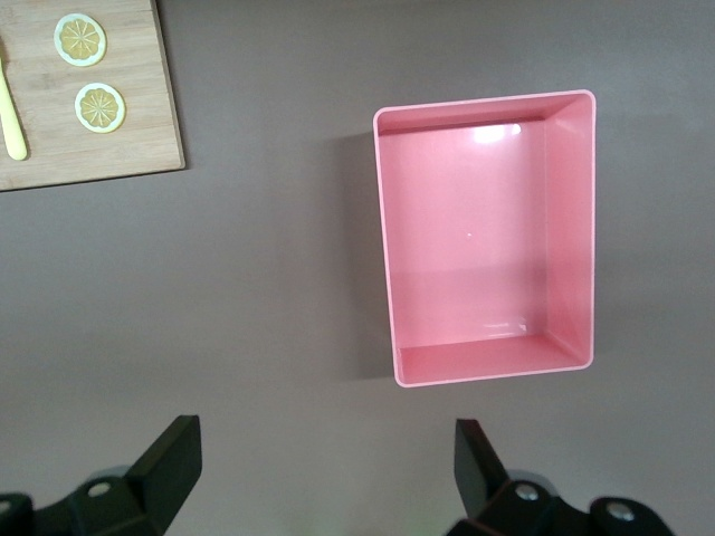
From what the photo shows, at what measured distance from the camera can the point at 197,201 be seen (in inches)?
22.38

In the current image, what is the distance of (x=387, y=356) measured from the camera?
615mm

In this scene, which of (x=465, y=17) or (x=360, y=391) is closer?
(x=465, y=17)

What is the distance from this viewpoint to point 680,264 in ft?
1.959

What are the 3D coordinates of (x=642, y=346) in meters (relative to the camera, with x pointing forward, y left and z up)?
(0.619, -0.408, -0.111)

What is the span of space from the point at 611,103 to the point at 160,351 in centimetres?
69.4

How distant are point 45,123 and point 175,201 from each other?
0.583 ft

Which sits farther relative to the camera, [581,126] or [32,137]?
[32,137]

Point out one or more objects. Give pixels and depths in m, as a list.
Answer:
- bin (385,246): 0.510 m

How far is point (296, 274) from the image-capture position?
0.590 m

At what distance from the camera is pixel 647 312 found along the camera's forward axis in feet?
1.999

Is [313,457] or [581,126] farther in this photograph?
[313,457]

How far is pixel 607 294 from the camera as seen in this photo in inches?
23.77

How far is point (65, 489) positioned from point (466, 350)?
24.73 inches

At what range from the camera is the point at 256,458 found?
0.640 m

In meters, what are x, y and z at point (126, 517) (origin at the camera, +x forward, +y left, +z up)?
(0.094, 0.051, -0.055)

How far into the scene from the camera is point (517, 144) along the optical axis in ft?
1.850

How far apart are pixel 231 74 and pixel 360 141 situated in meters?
0.181
